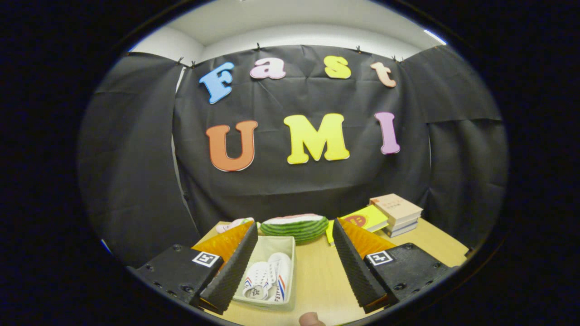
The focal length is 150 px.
As the crow flies, point (397, 188) to the watermelon slice at (294, 227) is seven hundred ninety millimetres.
The depth of the watermelon slice at (294, 227) is five hundred fourteen millimetres.
Relative to the camera, point (294, 218) sits at a depth of five hundred fifty-five millimetres.
